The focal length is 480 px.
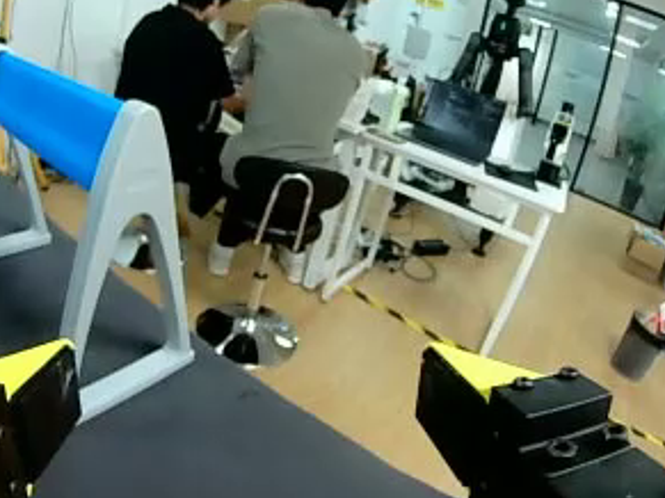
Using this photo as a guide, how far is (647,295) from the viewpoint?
2920 mm

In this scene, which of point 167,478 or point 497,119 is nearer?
point 167,478

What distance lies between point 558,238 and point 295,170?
294.1 cm

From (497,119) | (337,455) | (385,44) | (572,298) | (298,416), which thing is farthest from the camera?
(385,44)

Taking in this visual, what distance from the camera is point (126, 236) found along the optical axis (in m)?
1.99

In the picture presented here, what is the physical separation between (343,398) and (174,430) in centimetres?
123.9

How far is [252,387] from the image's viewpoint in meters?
0.47

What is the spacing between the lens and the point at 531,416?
0.244 feet

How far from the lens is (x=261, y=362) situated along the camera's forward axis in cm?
160.1

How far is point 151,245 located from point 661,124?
5.62 metres

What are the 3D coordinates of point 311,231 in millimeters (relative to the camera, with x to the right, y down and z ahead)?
(-62, -52, 1458)

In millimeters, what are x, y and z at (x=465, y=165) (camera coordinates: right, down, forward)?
(473, -280, 1644)

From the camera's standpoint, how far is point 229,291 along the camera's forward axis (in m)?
1.94

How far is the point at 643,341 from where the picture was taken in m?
1.88

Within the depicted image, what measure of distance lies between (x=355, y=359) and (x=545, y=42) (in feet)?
15.07

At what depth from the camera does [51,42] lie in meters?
2.14

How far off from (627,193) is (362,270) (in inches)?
158.32

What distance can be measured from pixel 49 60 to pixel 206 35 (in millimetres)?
1253

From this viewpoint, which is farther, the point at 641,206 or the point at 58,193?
the point at 641,206

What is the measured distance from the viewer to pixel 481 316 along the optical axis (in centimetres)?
225.0

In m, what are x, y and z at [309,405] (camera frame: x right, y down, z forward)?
(-0.060, 0.505, 1.499)

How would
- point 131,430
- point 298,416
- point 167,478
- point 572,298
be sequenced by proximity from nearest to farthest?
point 167,478, point 131,430, point 298,416, point 572,298

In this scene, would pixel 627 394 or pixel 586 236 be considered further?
pixel 586 236
